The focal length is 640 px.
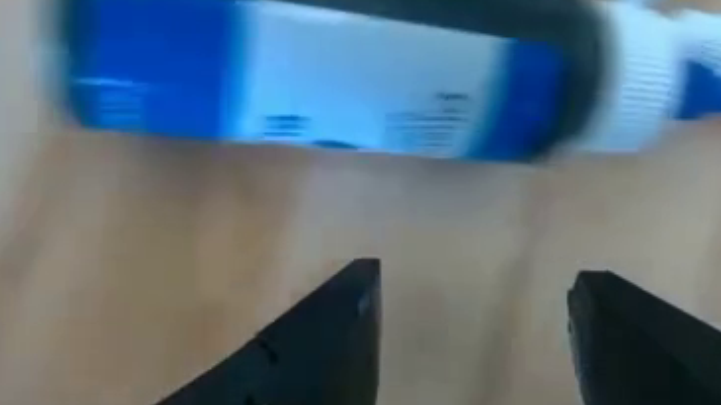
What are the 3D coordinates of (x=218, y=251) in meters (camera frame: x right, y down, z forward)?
(-0.026, 0.009, 0.124)

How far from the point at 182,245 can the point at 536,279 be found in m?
0.077

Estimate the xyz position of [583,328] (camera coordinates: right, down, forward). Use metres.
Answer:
(0.034, 0.019, 0.095)

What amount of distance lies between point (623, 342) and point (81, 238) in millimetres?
91

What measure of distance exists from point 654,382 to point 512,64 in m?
0.051

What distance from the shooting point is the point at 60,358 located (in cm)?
11.5

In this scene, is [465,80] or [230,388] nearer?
[230,388]

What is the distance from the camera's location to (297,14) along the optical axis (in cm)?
9.0

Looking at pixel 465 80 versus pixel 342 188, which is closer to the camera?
pixel 465 80

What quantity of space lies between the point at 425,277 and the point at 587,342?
0.047 metres

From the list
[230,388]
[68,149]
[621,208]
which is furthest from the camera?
[621,208]

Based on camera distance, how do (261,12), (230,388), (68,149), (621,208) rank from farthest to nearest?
(621,208) → (68,149) → (261,12) → (230,388)

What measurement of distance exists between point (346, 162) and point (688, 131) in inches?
3.69

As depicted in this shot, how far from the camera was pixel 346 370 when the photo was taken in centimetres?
7.3

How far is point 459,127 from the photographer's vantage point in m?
0.103

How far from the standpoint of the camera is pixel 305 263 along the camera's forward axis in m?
0.129

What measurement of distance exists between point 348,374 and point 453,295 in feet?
0.218

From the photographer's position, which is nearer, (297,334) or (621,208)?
(297,334)

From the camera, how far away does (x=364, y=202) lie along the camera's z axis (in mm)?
133

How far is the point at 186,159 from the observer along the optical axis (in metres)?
0.124

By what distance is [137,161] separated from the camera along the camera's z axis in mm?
121

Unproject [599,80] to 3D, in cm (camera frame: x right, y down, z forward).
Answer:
(4.0, -2.0, 10.2)

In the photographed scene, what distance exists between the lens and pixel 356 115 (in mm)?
99
